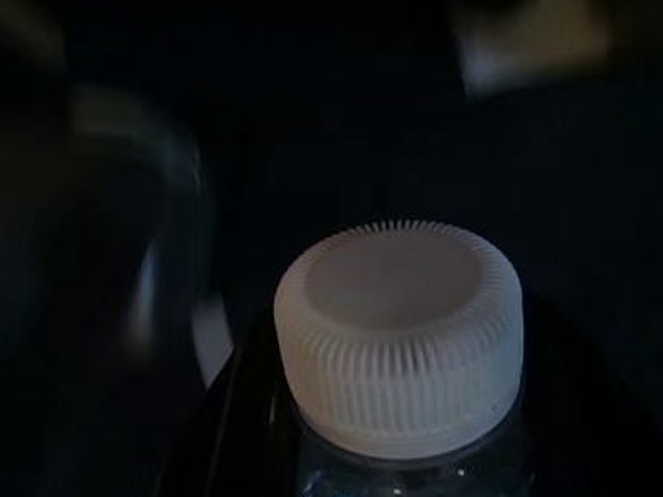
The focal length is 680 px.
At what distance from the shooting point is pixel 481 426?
0.246 feet

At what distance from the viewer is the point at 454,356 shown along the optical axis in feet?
0.235

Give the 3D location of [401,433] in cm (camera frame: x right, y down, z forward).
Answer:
(0.7, 1.9, 7.2)

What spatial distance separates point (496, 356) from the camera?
2.83 inches

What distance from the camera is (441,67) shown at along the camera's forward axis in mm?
608

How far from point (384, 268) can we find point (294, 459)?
0.025 metres

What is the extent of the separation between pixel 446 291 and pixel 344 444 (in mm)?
20

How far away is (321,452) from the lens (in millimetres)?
78

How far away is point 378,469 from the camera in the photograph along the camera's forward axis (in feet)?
0.254

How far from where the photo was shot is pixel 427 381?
0.228 feet

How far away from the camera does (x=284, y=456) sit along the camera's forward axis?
0.071 meters

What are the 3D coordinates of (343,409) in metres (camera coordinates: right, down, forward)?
(0.001, 0.017, 0.073)

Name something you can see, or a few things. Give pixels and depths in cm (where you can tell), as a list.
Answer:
- clear water bottle (399,479)
- white ribbed cap (399,336): 7.1 cm
